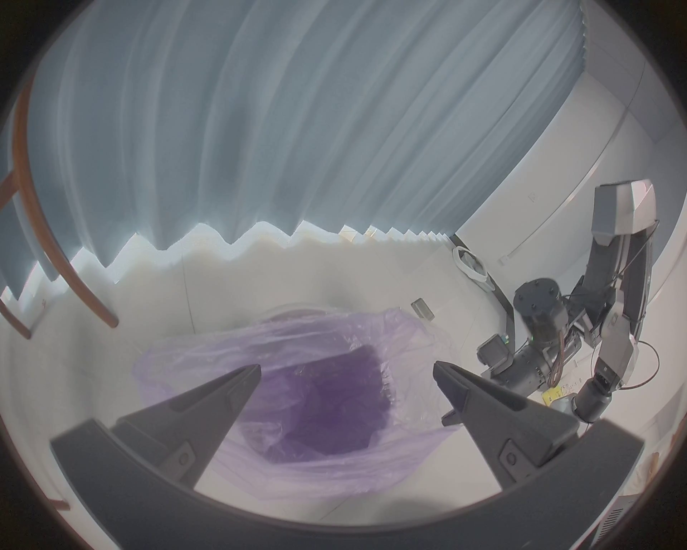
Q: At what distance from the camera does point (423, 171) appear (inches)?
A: Roughly 28.4in
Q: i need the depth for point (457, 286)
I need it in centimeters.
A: Roughly 116.0cm
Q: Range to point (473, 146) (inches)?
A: Roughly 27.1in
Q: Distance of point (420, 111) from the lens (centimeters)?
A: Roughly 43.1cm
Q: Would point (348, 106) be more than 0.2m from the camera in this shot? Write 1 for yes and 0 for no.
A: 1
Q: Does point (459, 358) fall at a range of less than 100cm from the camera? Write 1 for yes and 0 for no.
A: 1
